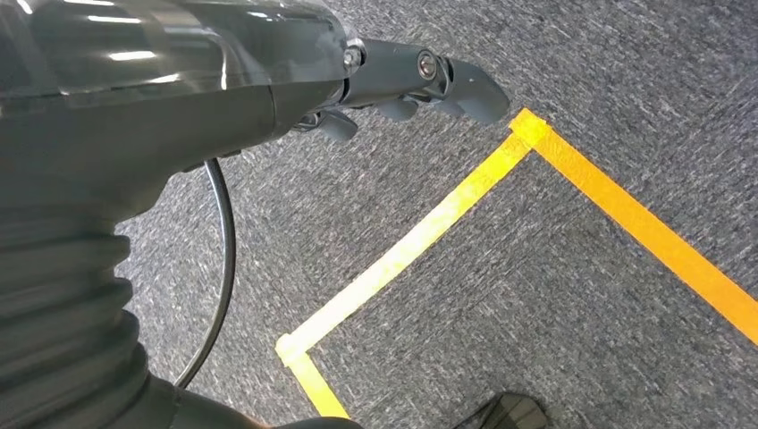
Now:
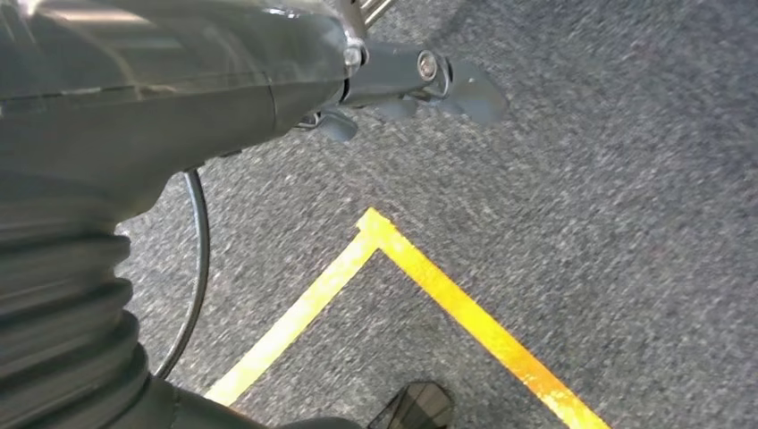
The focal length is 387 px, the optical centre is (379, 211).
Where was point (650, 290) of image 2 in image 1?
out of view
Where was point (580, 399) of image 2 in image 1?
out of view
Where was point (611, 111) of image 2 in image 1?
out of view
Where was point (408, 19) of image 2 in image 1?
out of view
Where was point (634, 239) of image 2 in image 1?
out of view
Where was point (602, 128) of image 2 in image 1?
out of view
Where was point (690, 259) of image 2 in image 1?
out of view
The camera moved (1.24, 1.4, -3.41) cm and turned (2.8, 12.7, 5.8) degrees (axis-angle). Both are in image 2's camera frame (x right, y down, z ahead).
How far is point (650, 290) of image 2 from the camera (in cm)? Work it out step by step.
Match in image 1: out of view, so can't triangulate
Depth ≈ 69.9 cm
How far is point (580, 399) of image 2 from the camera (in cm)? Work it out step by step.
Match in image 1: out of view, so can't triangulate
Depth ≈ 66.4 cm
